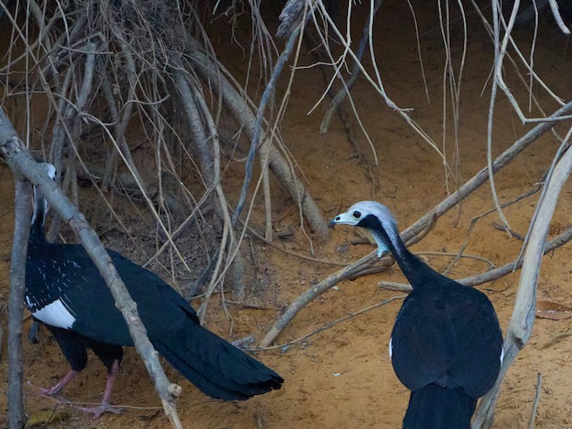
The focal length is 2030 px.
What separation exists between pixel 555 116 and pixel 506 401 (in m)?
1.50

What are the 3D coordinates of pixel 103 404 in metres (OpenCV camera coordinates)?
(-0.83, 0.87, 9.24)

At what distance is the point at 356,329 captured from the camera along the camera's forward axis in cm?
1010

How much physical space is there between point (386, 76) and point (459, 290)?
4234mm

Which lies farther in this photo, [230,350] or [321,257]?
[321,257]

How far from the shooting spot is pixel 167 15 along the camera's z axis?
1048 centimetres

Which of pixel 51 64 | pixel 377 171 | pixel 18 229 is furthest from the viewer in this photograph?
pixel 377 171

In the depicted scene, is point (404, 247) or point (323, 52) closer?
point (404, 247)

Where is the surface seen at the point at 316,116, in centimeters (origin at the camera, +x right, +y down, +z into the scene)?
(19, -60, 1247)

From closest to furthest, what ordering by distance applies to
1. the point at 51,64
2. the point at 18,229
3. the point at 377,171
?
the point at 18,229 < the point at 51,64 < the point at 377,171

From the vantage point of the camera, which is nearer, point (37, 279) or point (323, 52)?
point (37, 279)

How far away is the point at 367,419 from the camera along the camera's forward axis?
28.6ft

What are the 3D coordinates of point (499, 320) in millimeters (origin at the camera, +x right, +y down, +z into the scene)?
(1015, 504, 9649)

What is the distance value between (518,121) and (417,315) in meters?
3.99

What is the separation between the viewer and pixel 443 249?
11.1m

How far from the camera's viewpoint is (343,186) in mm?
11821

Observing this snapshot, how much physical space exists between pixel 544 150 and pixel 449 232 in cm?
104

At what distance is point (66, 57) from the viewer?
1036 centimetres

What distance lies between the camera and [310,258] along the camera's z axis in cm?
1104

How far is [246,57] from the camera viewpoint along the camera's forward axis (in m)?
12.6

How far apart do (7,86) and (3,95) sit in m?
1.38

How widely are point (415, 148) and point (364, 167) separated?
39cm

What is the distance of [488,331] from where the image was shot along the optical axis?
804cm
